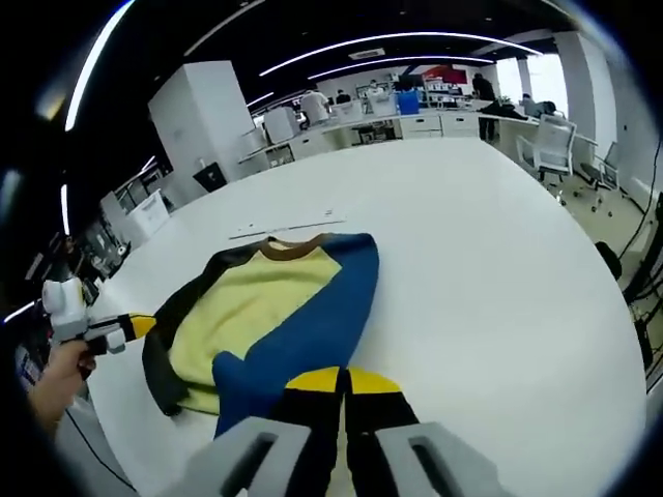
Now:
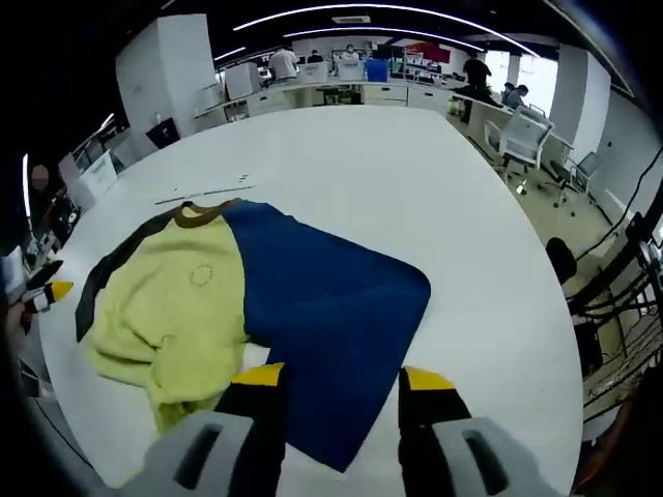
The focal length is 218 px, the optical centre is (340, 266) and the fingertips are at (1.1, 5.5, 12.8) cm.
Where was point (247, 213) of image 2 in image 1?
[346, 244]
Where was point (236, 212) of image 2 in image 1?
[335, 244]
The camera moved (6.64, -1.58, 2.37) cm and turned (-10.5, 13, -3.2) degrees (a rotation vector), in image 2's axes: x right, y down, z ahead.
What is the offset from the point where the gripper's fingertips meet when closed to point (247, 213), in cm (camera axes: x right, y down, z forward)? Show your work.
In image 1: (346, 244)
Lens distortion: too large to triangulate
Estimated depth ≈ 26.1 cm
Right of the camera ≈ -12.1 cm
Down from the camera ≈ -6.8 cm
Offset = (right, down, depth) − fingertips = (-12.1, -6.8, 26.1) − (1.1, 5.5, 12.8) = (-13.2, -12.3, 13.3) cm
Would the fingertips close on that exact spot? no
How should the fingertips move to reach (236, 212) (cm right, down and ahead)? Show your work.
In image 1: (335, 244)
Lens distortion: too large to triangulate
Estimated depth ≈ 26.3 cm
Right of the camera ≈ -13.9 cm
Down from the camera ≈ -7.2 cm
Offset = (right, down, depth) − fingertips = (-13.9, -7.2, 26.3) − (1.1, 5.5, 12.8) = (-15.0, -12.7, 13.5) cm
Would the fingertips close on that exact spot? no
